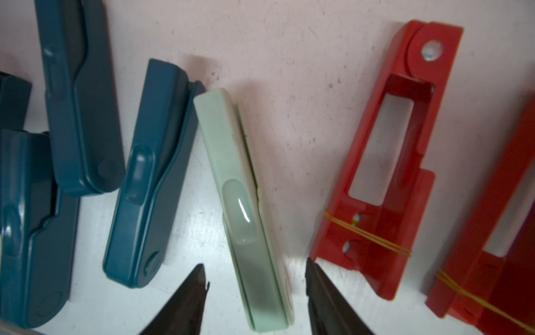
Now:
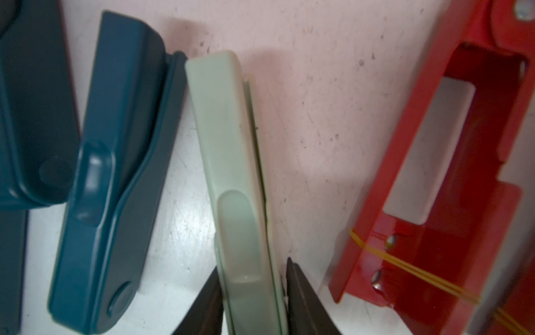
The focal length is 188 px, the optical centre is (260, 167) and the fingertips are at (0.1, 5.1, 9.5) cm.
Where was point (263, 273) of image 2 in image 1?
[258, 237]
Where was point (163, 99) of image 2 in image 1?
[186, 115]
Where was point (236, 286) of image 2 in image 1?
[239, 247]
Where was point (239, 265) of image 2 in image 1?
[240, 231]
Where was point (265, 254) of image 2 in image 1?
[258, 224]
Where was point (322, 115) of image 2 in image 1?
[302, 124]
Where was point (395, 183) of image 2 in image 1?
[356, 173]
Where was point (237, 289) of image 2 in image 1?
[240, 248]
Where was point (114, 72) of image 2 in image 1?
[156, 98]
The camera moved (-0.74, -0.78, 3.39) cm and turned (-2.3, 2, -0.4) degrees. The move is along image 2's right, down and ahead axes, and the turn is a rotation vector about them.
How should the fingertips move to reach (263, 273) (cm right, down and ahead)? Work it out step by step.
Same point in image 1: (258, 237)
Lens distortion: small
With the camera's turn undone = (258, 237) rotated by (2.3, -2, 0.4) degrees = (251, 229)
Disparity in y = 229 - 273 = -44 px
Pixels from centre = 229 - 167 = 62 px
Depth = (focal length * move down - pixels from centre * move ahead) / disparity = (188 * (-0.78) - 62 * 3.39) / (-44) = (-146.64 - 210.18) / (-44) = -356.82 / (-44) = 8.1 cm
Right of the camera: about 0.1 cm
Down from the camera: about 4.3 cm
From the fingertips = (right, down, depth) - fingertips = (0.1, 4.3, 8.1) - (0.1, 5.1, 9.5) = (0.0, -0.8, -1.4) cm
Between the fingers? maybe
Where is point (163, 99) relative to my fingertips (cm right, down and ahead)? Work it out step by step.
Same point in image 1: (186, 115)
Lens distortion: small
With the camera's turn undone = (186, 115) rotated by (2.3, -2, 0.4) degrees = (178, 105)
Disparity in x = 178 - 163 = 15 px
Pixels from centre = 178 - 260 = -82 px
Depth = (focal length * move right - pixels from centre * move ahead) / disparity = (188 * (-0.74) - (-82) * 3.39) / 15 = (-139.12 - (-277.98)) / 15 = 138.86 / 15 = 9.3 cm
Right of the camera: about -4.8 cm
Down from the camera: about -3.1 cm
From the fingertips = (right, down, depth) - fingertips = (-4.8, -3.1, 9.3) - (0.1, 5.1, 9.5) = (-4.9, -8.2, -0.2) cm
Between the fingers? no
